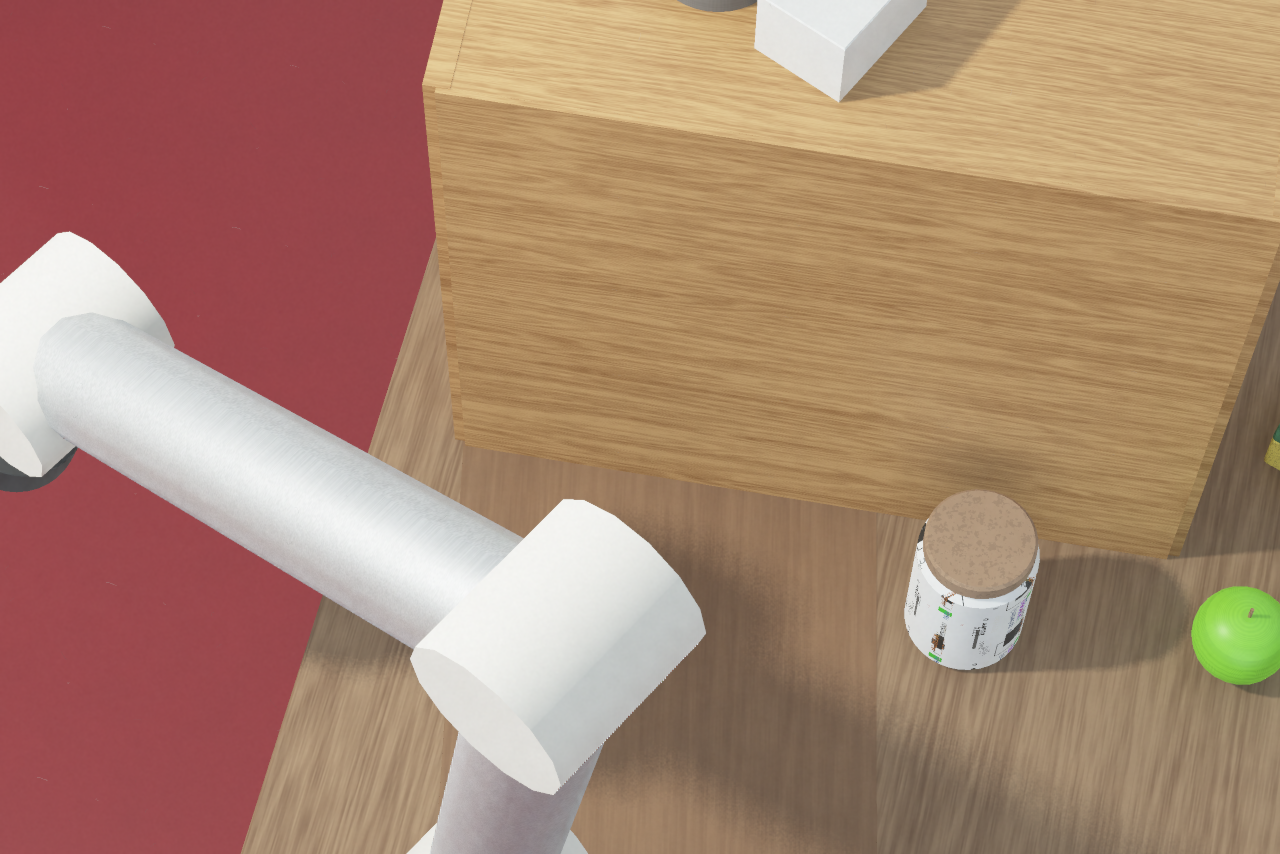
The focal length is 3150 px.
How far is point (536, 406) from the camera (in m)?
2.062
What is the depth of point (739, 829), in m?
2.001
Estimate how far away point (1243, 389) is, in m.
2.155
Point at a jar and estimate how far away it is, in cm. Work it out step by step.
Position in the image: (972, 579)
Edges: (913, 567), (1031, 591)
Span in pixels = √((1031 − 913)² + (591 − 567)²) = 120 px
Real span ≈ 7.5 cm
Depth = focal length × real span ÷ span in pixels = 3150 × 7.5 ÷ 120 = 196.9 cm
